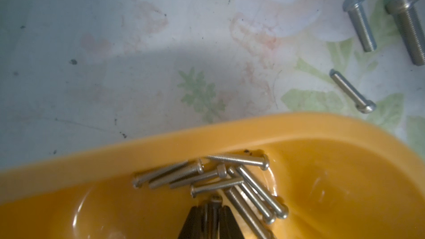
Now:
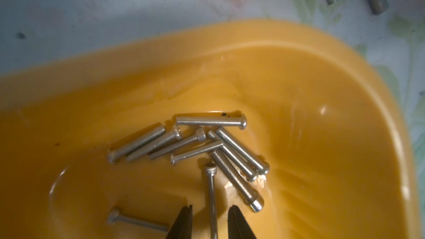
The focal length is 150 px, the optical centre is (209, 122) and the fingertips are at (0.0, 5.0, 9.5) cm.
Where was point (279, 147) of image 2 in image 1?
[300, 193]
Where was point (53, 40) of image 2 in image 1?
[98, 68]
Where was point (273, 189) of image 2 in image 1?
[289, 234]
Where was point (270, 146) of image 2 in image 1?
[291, 190]
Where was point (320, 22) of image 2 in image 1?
[354, 68]
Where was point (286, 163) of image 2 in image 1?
[306, 211]
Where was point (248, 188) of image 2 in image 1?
[263, 229]
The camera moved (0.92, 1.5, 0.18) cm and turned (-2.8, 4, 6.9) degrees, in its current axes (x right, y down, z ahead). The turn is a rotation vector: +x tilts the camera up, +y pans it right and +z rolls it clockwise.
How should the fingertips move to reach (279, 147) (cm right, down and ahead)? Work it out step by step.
In image 1: (300, 193)
Lens distortion: small, but non-square pixels can throw off triangulation
Depth by eye ≈ 9.6 cm
Right of the camera = (x - centre x) * depth / focal length = (279 - 209) * 9.6 / 150 = 4.5 cm
Down from the camera = (y - centre y) * depth / focal length = (147 - 122) * 9.6 / 150 = 1.6 cm
From the fingertips = (right, down, depth) - fingertips = (4.5, 1.6, 9.6) - (0.0, 5.0, 9.5) = (4.5, -3.4, 0.1) cm
Between the fingers? no
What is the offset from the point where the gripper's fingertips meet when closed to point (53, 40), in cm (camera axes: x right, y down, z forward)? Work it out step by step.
In image 1: (98, 68)
Lens distortion: small
With the camera's turn undone = (98, 68) rotated by (2.8, -4, -6.9) degrees = (72, 72)
Shift in y = 72 - 40 = 32 px
Pixels from centre = 72 - 122 = -50 px
Depth = (focal length * move down - pixels from centre * move ahead) / shift = (150 * 1.5 - (-50) * 0.18) / 32 = (225 - (-9)) / 32 = 234 / 32 = 7.3 cm
Right of the camera ≈ -7.6 cm
Down from the camera ≈ -3.8 cm
From the fingertips = (right, down, depth) - fingertips = (-7.6, -3.8, 7.3) - (0.0, 5.0, 9.5) = (-7.6, -8.8, -2.2) cm
Between the fingers? no
